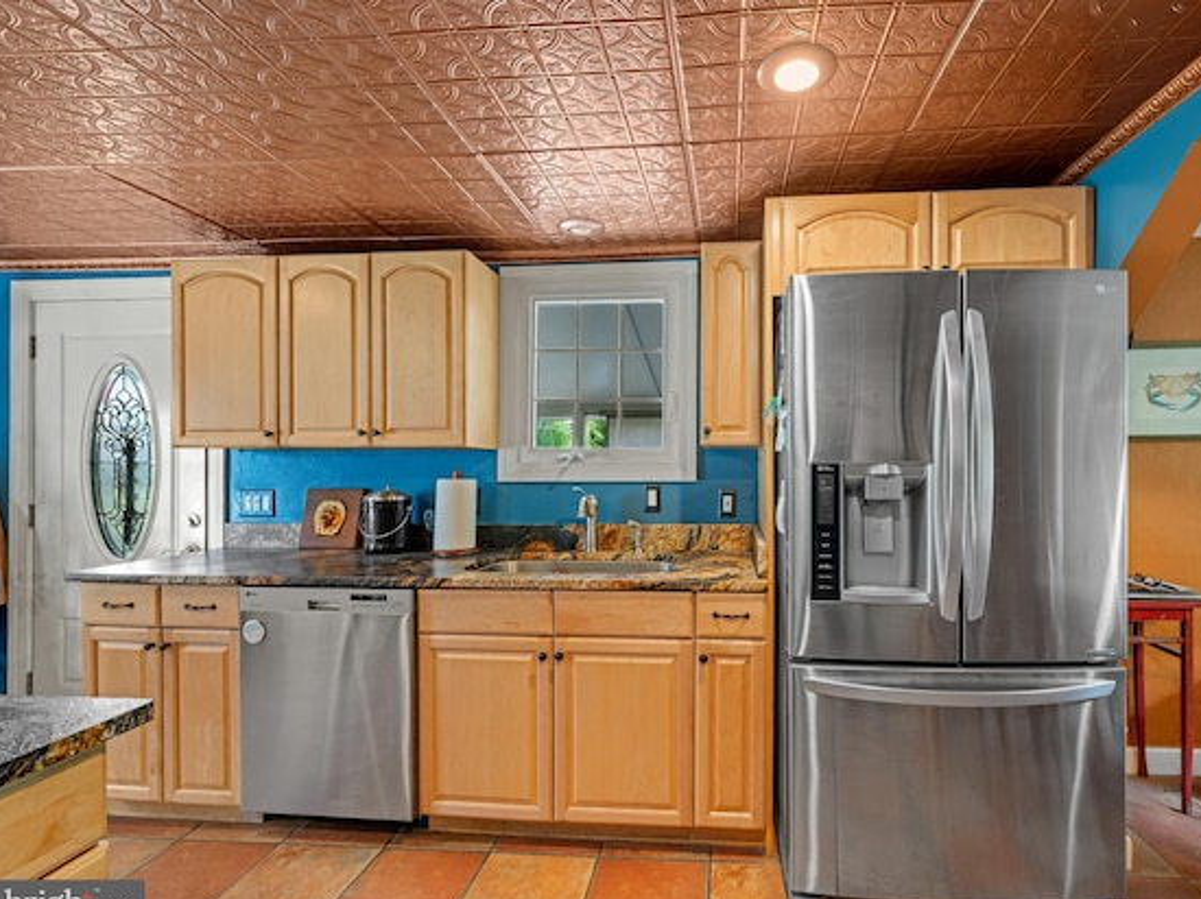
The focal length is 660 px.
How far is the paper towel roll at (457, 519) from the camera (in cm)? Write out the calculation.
Endpoints: (457, 473), (453, 554)
True span ~ 33.9 cm
Apparent span = sqrt((457 - 453)**2 + (554 - 473)**2) = 81 px
Depth = focal length * true span / apparent span = 660 * 33.9 / 81 = 276.2 cm
